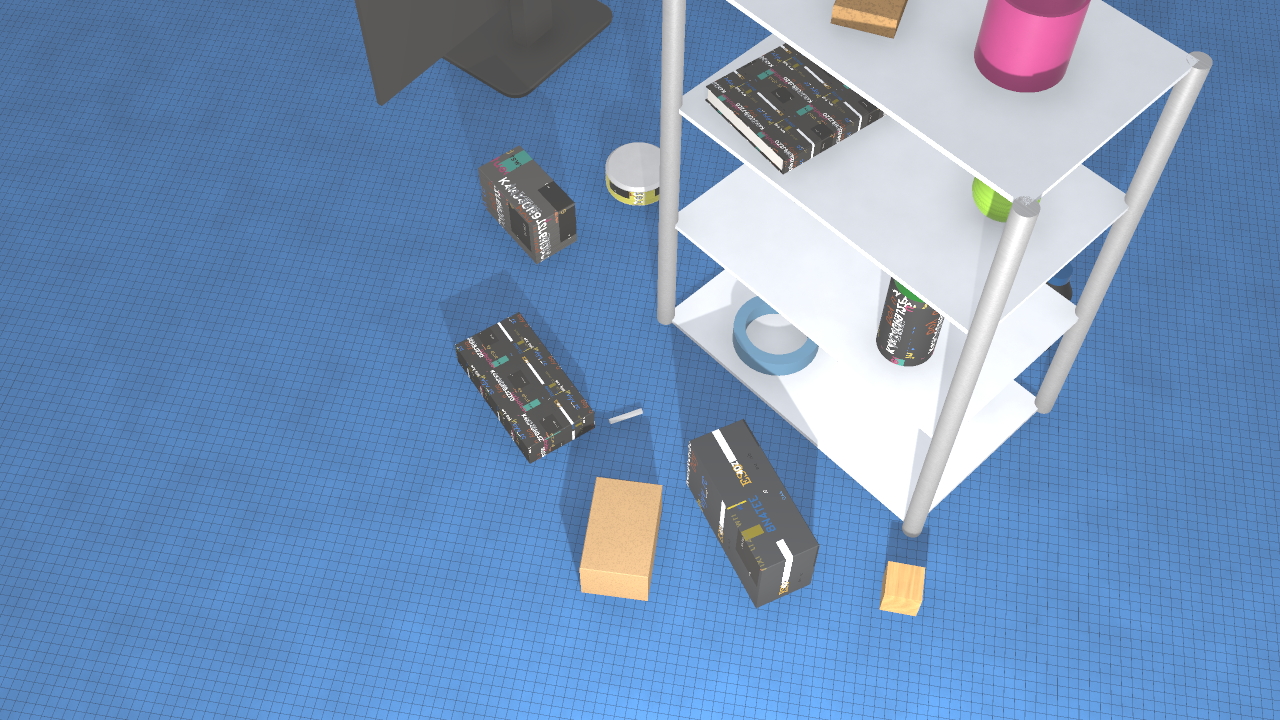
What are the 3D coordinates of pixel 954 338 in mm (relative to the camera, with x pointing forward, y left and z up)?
(1454, -328, 22)

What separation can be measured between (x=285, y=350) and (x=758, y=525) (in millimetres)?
623

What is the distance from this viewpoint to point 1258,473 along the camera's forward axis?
5.176ft

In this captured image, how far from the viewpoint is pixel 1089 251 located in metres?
1.755

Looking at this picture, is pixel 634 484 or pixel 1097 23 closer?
pixel 1097 23

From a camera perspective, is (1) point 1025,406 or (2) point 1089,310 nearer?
(2) point 1089,310

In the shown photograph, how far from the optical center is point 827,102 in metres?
1.366

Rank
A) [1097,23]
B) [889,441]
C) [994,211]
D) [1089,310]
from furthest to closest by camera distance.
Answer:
[889,441]
[1089,310]
[994,211]
[1097,23]

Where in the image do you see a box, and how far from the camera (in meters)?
[528,204], 1.700 meters

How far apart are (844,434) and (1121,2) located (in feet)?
2.818

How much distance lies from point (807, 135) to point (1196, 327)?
0.645m

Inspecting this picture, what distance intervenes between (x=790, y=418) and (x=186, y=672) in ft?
2.339

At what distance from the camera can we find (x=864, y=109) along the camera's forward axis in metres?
1.361

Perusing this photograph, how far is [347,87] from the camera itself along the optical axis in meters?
1.914

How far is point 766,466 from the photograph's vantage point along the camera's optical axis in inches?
58.03

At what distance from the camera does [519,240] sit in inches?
68.84

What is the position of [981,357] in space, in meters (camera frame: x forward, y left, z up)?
(1.239, -0.303, 0.002)

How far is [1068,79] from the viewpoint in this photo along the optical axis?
115.9cm
